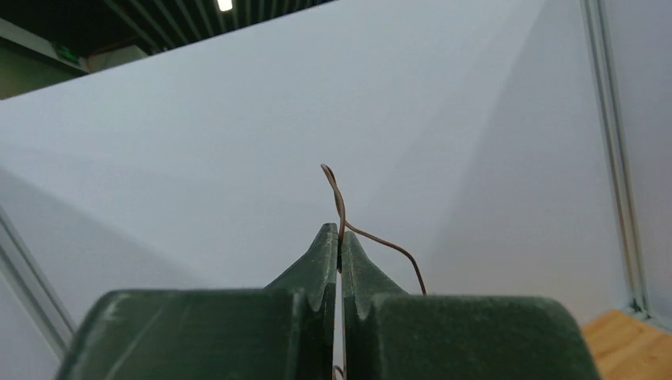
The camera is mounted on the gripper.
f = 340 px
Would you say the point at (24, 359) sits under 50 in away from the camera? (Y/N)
Y
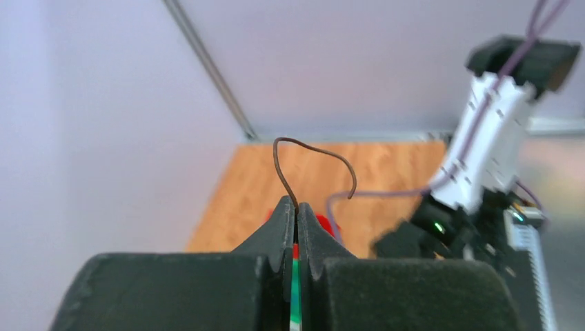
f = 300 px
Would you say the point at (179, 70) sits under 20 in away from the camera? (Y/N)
N
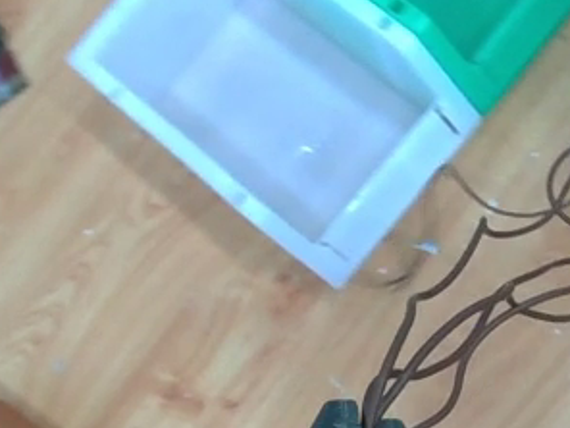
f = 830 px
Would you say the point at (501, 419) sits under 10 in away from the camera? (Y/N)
N
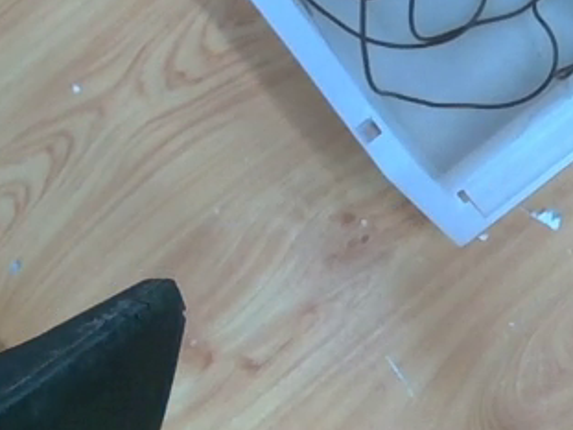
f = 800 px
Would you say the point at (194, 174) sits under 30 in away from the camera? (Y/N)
Y
